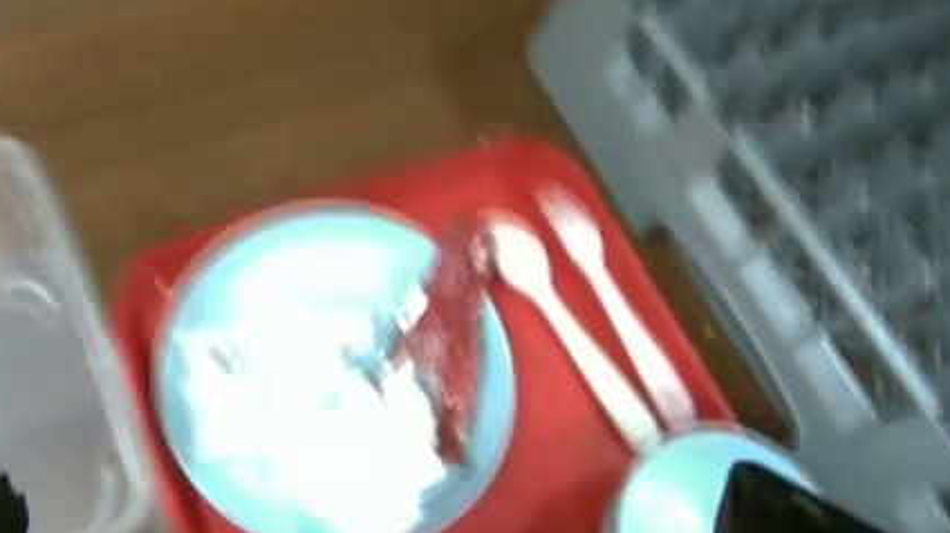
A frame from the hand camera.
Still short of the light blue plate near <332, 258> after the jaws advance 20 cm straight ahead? Yes.
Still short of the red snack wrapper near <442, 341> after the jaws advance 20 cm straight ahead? Yes.
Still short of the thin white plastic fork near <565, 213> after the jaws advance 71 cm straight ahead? No.
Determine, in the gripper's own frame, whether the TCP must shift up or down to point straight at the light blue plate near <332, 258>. down
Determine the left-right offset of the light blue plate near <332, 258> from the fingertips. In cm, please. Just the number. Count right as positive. -2.3
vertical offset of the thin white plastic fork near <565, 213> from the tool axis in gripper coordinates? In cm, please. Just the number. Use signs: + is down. 11.2
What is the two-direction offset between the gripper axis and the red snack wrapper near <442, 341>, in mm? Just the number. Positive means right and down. 37, 145
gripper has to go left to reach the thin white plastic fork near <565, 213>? No.
